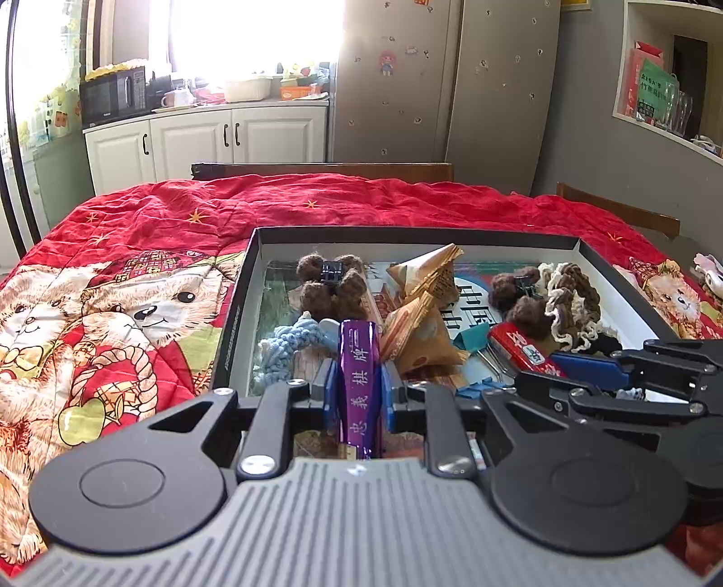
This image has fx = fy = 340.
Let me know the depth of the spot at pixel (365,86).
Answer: Around 106.4 centimeters.
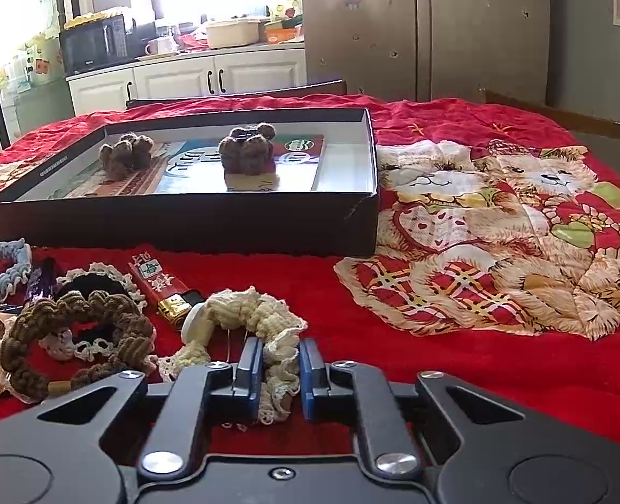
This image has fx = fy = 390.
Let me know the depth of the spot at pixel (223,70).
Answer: Around 169.5 centimeters.
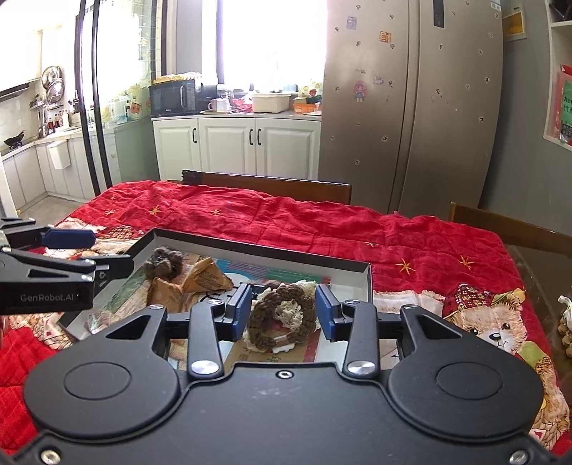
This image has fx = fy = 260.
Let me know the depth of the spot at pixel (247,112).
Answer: Around 170.8 centimeters.
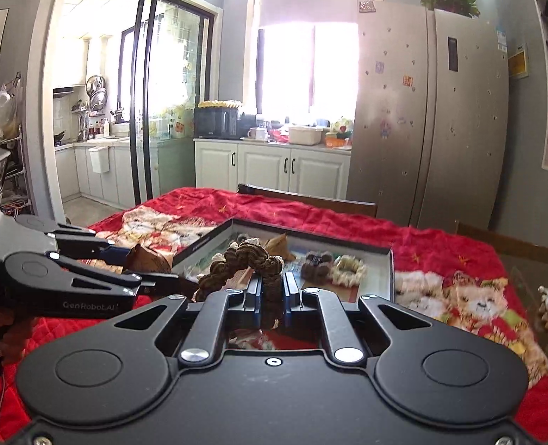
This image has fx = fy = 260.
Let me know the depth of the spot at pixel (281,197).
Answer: Around 83.9 centimeters.
